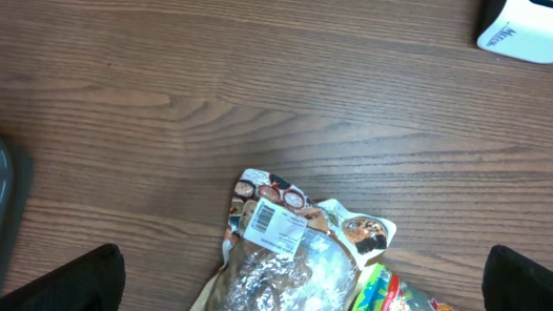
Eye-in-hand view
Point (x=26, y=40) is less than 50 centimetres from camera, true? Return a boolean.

True

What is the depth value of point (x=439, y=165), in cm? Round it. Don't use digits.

Thirty-four centimetres.

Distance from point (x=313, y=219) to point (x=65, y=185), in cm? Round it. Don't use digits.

Twenty-five centimetres.

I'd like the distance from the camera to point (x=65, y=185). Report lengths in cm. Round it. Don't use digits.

Thirty-six centimetres.

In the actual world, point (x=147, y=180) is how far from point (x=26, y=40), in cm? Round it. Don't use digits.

Twenty centimetres.

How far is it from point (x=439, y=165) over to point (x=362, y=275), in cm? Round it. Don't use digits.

Fourteen centimetres.

